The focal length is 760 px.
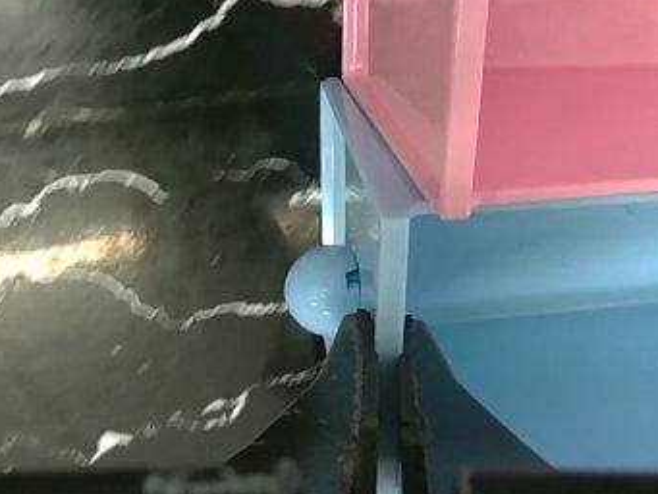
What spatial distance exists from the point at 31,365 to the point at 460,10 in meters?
0.147

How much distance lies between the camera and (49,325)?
0.192 meters

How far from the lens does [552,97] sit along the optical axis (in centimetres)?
15.7

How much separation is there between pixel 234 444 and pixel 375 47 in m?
0.128

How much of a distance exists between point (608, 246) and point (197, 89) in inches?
4.60

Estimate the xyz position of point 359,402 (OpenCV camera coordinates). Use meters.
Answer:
(0.004, 0.020, 0.100)

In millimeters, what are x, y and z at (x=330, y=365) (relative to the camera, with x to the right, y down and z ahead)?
(0, 18, 116)

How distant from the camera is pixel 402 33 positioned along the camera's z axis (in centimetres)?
12.8

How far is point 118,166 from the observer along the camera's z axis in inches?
6.94

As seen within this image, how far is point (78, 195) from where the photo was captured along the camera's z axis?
178mm

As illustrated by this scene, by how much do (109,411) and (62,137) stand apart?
7.8cm

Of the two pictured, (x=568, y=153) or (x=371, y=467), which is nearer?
(x=371, y=467)

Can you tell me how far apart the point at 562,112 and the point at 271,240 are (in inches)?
3.18

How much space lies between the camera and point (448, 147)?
108mm

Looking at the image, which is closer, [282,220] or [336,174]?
[336,174]

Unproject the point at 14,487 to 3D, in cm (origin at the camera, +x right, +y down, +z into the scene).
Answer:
(-1.4, 1.1, 3.5)

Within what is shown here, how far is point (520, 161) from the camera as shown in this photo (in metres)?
0.125

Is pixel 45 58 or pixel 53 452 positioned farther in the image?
pixel 53 452

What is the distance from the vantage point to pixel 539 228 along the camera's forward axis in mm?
198

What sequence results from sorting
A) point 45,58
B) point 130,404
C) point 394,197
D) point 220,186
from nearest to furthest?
point 394,197 < point 45,58 < point 220,186 < point 130,404

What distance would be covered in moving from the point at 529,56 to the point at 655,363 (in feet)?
0.294

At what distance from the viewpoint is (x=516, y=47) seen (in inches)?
6.89

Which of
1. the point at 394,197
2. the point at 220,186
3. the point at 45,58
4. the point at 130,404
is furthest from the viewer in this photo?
the point at 130,404
